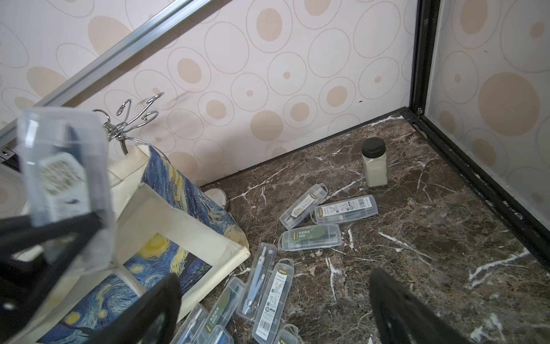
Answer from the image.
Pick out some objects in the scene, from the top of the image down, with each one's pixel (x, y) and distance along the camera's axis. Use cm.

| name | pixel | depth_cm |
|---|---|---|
| metal hook rack | [178, 11] | 38.6 |
| starry night tote bag | [166, 224] | 31.6 |

